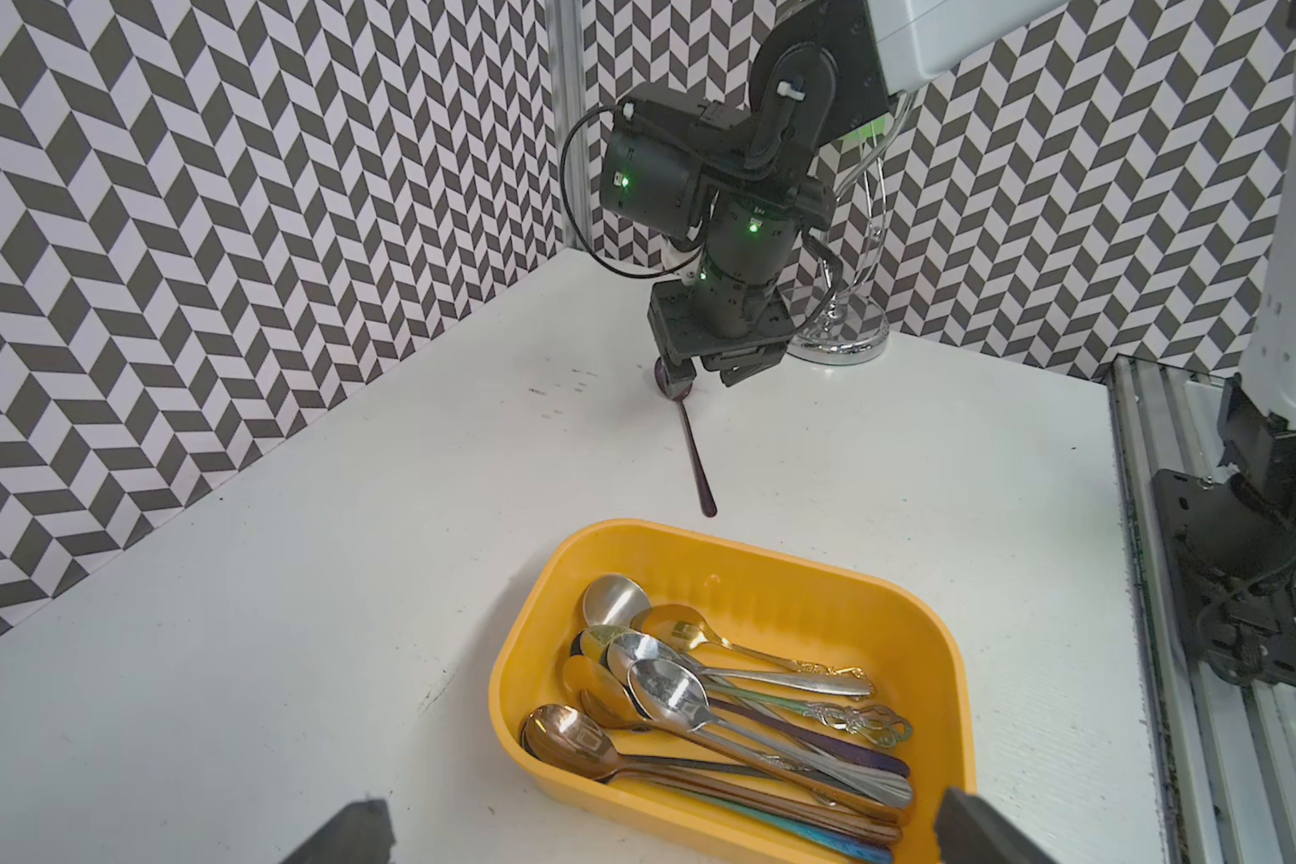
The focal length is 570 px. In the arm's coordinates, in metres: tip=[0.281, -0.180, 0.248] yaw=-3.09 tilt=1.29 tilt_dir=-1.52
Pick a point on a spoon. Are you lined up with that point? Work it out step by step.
Spoon: pixel (701, 479)
Going straight down, the gripper lands: below the picture
Gap right in the picture ≈ 0.067 m
Gap up in the picture ≈ 0.323 m
Picture right, in the arm's axes = (cos(yaw), sin(yaw)) = (cos(-3.09), sin(-3.09)) = (-0.999, -0.052)
Picture up, in the arm's axes = (-sin(yaw), cos(yaw)) = (0.052, -0.999)
Move = gap right · picture right + gap up · picture up = 0.067 · (-0.999, -0.052) + 0.323 · (0.052, -0.999) = (-0.050, -0.326) m
Goal = tip + move = (0.281, -0.180) + (-0.050, -0.326) = (0.231, -0.506) m
Length of the move = √((-0.050)² + (-0.326)²) = 0.330 m
Lined up (within 0.02 m)? 0.330 ≥ 0.02, so no
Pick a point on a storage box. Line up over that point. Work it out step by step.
Storage box: pixel (793, 607)
Going straight down, the gripper lands: below the picture
Gap right in the picture ≈ 0.108 m
Gap up in the picture ≈ 0.183 m
Picture right, in the arm's axes = (cos(yaw), sin(yaw)) = (cos(-3.09), sin(-3.09)) = (-0.999, -0.052)
Picture up, in the arm's axes = (-sin(yaw), cos(yaw)) = (0.052, -0.999)
Move = gap right · picture right + gap up · picture up = 0.108 · (-0.999, -0.052) + 0.183 · (0.052, -0.999) = (-0.098, -0.188) m
Goal = tip + move = (0.281, -0.180) + (-0.098, -0.188) = (0.183, -0.368) m
Length of the move = √((-0.098)² + (-0.188)²) = 0.212 m
Lined up before moving (within 0.02 m)? 0.212 ≥ 0.02, so no
